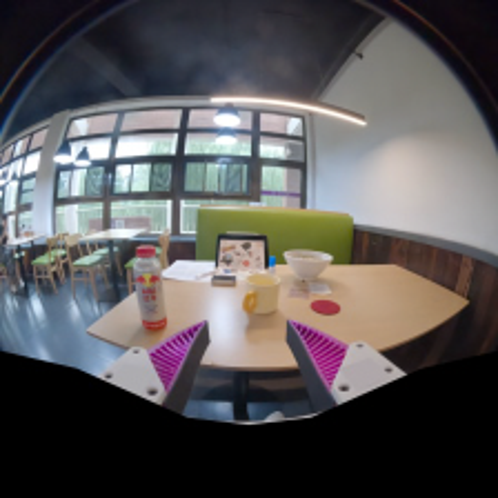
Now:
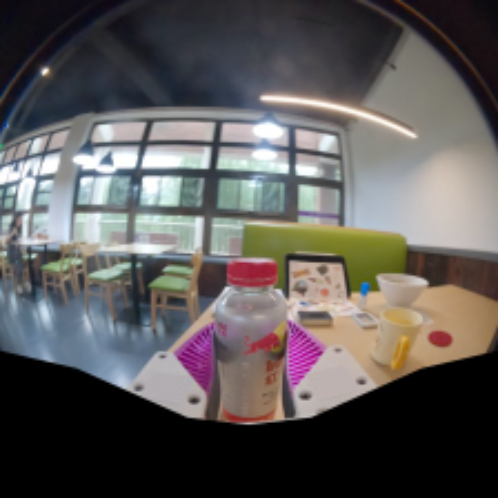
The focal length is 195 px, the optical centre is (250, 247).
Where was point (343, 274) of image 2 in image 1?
[263, 250]
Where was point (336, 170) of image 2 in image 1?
[301, 151]
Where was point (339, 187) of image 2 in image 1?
[301, 168]
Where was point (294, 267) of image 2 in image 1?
[223, 244]
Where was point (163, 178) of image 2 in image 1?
[134, 166]
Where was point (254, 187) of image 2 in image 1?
[218, 170]
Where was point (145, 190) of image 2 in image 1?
[118, 177]
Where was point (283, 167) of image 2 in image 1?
[247, 150]
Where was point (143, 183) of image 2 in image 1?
[116, 171]
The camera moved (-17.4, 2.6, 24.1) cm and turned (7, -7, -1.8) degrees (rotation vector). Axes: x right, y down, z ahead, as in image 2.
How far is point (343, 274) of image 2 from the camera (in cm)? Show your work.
Match in image 1: (263, 250)
Lens distortion: too large to triangulate
Depth by eye ≈ 66.6 cm
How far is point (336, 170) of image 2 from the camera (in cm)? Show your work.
Match in image 1: (301, 151)
Lens distortion: too large to triangulate
Depth by eye ≈ 304.0 cm
